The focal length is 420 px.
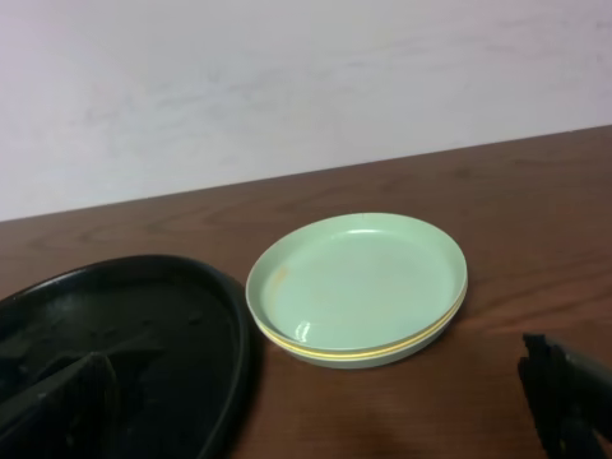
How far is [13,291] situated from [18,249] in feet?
0.451

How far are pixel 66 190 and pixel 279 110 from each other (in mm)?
384

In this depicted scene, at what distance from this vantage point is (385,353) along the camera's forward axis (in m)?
0.281

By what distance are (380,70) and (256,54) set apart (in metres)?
0.166

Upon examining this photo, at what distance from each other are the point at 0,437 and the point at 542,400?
9.7cm

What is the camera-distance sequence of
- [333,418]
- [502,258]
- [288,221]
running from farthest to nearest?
[288,221] → [502,258] → [333,418]

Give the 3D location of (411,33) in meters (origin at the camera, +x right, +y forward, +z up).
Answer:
(0.136, 0.531, 0.253)

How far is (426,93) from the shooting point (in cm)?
56.9

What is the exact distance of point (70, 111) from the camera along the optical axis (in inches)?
23.90

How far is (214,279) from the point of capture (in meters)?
0.400

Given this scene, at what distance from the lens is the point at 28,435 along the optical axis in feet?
0.233

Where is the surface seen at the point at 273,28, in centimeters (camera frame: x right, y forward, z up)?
(-4.1, 52.8, 25.8)

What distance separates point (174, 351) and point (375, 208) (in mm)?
277

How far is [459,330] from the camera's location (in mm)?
313

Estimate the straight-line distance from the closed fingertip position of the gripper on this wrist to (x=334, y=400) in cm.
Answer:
20.7

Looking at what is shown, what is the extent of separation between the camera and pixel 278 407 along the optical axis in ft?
0.947

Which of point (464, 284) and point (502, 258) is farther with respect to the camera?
point (502, 258)

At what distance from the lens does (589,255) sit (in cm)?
35.5

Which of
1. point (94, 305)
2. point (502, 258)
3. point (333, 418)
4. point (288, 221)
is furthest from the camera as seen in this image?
point (288, 221)

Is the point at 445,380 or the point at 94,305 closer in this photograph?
the point at 445,380

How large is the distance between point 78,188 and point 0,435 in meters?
0.696

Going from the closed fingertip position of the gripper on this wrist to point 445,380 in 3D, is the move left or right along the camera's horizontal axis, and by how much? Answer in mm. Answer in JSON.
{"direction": "right", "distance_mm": 94}

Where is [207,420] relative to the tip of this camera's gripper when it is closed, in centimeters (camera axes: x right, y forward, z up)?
(-6.9, 19.2, -9.8)

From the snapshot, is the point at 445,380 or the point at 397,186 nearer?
the point at 445,380

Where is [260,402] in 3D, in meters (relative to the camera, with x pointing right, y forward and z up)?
(-0.032, 0.295, -0.123)

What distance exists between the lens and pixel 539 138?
1.900ft

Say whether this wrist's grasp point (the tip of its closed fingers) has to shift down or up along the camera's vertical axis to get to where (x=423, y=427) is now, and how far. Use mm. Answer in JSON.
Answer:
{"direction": "down", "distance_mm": 88}
